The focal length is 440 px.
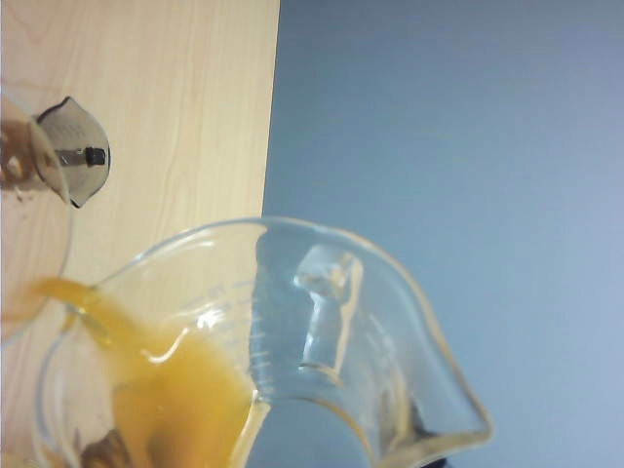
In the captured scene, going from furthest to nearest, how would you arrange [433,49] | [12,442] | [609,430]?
[433,49] → [609,430] → [12,442]

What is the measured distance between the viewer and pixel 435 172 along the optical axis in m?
0.589

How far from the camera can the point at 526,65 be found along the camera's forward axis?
0.576 meters

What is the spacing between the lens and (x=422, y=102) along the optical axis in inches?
24.02

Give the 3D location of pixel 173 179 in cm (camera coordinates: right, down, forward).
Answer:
(-15.2, -5.5, 46.7)

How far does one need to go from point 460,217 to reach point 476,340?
0.154 metres

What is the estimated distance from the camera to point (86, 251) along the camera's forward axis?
36.4 cm

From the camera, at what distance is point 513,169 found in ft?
1.841

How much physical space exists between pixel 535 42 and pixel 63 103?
561 millimetres

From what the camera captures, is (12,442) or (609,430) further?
(609,430)

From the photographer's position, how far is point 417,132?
0.606 m

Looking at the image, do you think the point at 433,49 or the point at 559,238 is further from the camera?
the point at 433,49

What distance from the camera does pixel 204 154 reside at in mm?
519

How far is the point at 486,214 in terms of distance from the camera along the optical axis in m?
0.563

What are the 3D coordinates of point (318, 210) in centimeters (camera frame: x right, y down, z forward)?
(0.1, -3.2, 63.5)

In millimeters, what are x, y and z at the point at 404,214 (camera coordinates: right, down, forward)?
(116, -25, 595)

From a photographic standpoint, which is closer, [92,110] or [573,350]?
[92,110]

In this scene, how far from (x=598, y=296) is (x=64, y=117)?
0.559 metres

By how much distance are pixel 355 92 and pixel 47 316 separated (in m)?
0.485

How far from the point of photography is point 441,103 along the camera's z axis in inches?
23.67

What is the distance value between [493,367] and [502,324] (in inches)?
2.08

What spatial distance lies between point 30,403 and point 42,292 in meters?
0.080

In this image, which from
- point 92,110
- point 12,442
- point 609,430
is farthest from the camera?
point 609,430
